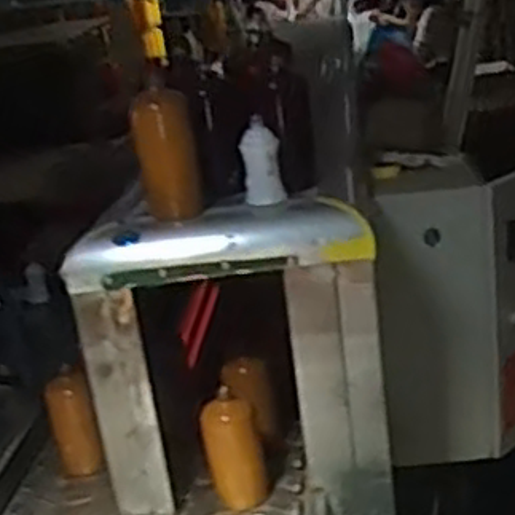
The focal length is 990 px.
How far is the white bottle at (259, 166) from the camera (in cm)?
138.4
